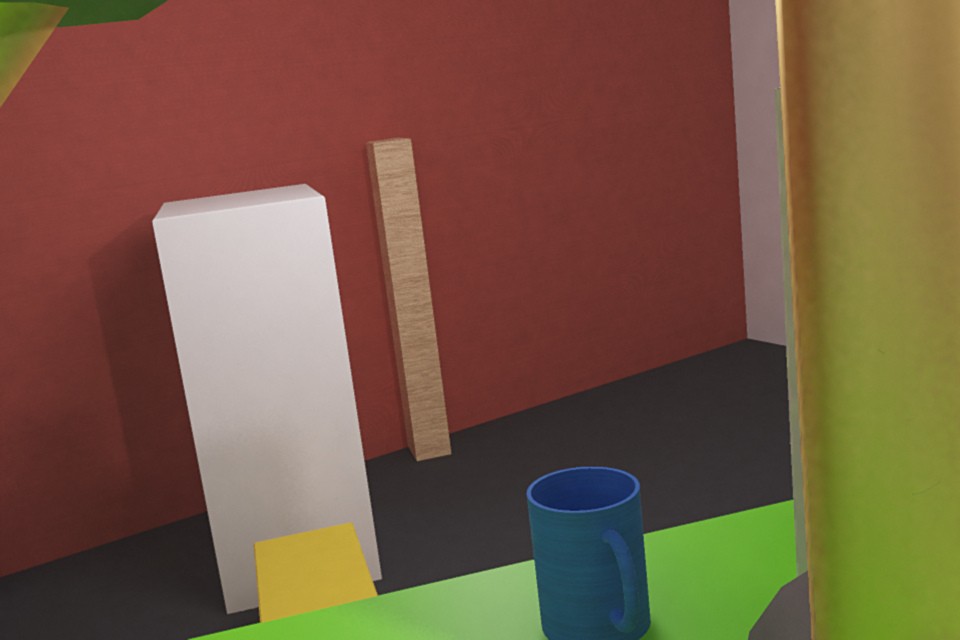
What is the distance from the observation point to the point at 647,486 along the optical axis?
131.32 inches

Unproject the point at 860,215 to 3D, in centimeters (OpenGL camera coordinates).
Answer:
(11.3, 3.1, -29.3)

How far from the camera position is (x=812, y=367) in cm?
32.4

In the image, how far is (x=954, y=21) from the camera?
0.269 m

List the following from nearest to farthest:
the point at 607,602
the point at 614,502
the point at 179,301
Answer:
the point at 607,602 < the point at 614,502 < the point at 179,301

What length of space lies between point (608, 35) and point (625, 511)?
3.809 m

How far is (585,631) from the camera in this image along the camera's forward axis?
727 millimetres

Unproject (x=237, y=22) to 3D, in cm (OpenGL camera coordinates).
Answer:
(-83.1, 101.9, -339.7)

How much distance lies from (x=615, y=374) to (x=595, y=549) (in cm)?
384.9

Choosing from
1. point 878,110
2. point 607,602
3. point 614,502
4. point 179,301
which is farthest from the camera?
point 179,301

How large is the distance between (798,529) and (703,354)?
4.118 metres

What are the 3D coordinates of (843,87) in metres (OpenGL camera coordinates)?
(0.105, 0.067, -0.287)

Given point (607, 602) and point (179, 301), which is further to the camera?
point (179, 301)

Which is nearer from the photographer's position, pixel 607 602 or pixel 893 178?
pixel 893 178

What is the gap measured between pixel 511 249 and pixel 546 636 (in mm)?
3412

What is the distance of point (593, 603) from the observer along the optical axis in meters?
0.721

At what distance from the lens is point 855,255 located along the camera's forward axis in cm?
29.8

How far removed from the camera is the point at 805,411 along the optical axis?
0.333m

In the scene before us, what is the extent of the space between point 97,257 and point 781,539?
2858mm

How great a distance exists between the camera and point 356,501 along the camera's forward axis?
9.303 ft

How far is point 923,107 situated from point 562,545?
0.497 metres

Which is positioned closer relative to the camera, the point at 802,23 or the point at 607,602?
the point at 802,23

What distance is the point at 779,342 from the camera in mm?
4783
